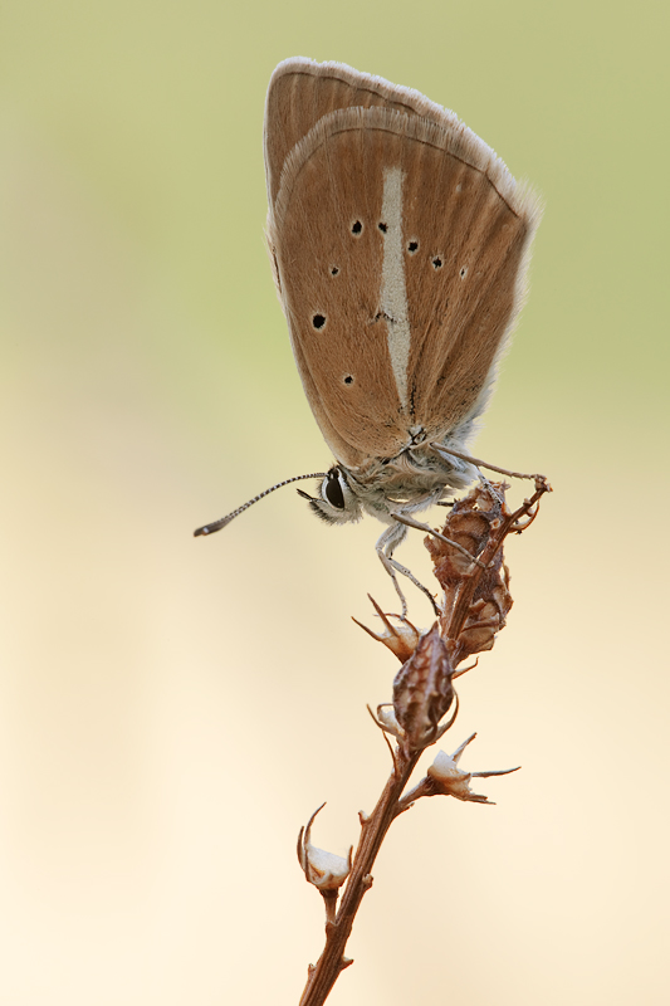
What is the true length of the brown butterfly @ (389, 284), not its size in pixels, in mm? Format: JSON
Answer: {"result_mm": 19}
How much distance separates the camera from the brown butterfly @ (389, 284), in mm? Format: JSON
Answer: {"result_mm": 42}
